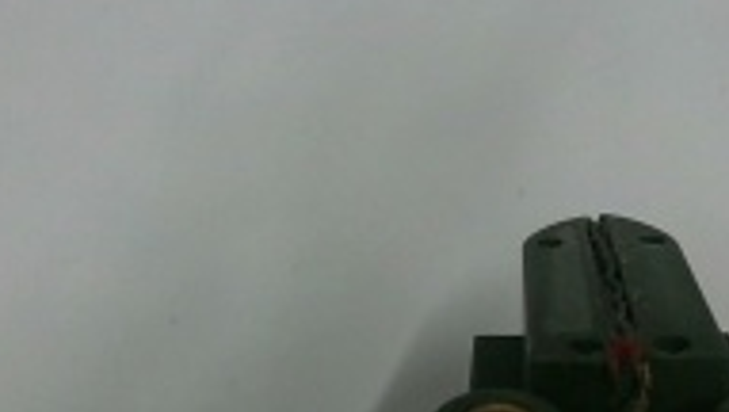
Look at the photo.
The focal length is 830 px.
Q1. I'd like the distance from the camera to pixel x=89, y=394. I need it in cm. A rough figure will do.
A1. I'd estimate 13 centimetres.

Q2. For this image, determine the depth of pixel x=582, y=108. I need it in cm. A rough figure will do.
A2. The camera is 14 centimetres from pixel x=582, y=108.

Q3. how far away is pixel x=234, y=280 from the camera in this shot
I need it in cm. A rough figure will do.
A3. Estimated at 14 centimetres.

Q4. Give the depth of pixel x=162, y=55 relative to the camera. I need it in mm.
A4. The camera is 163 millimetres from pixel x=162, y=55.

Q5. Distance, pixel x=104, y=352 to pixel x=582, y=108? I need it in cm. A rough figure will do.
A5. Looks like 9 centimetres.

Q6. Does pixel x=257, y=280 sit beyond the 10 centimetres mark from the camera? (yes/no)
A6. Yes.

